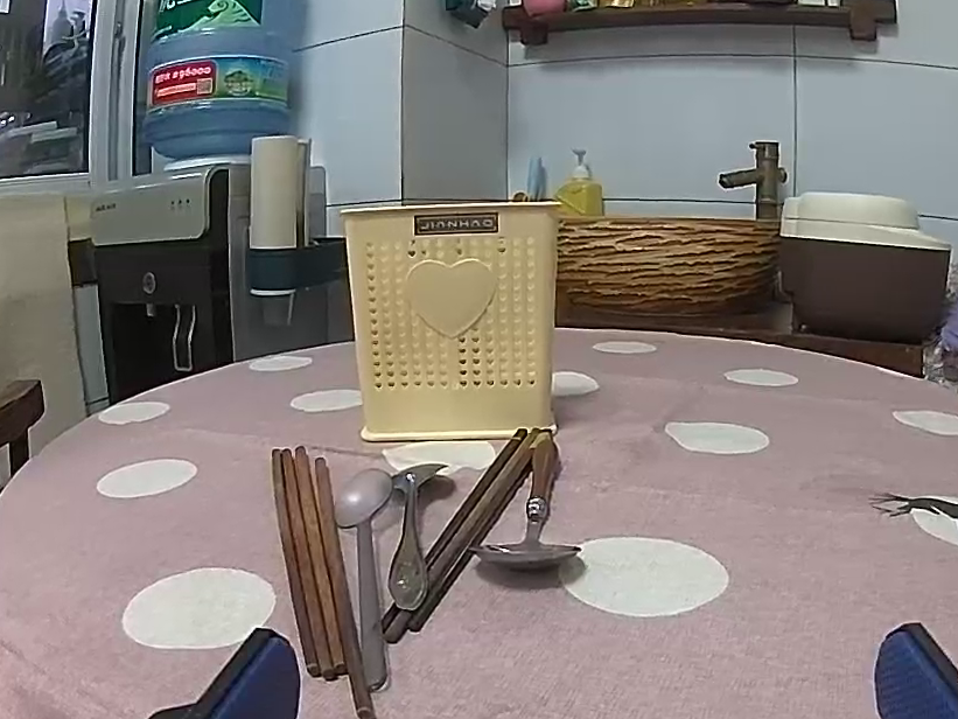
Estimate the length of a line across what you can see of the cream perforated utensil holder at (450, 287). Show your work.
True size ≈ 13.0 cm
Edge pixels: (353, 324), (554, 318)
Size in pixels = sqrt((554 - 353)^2 + (324 - 318)^2) = 201 px
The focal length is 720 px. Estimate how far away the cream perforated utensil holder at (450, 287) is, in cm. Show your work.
Depth = focal length * true size / size in pixels = 720 * 13.0 / 201 = 46.6 cm
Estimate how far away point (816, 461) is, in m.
0.43
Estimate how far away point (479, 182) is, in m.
1.32
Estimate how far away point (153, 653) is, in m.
0.22
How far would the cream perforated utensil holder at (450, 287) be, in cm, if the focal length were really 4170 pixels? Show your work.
Depth = focal length * true size / size in pixels = 4170 * 13.0 / 201 = 269.7 cm
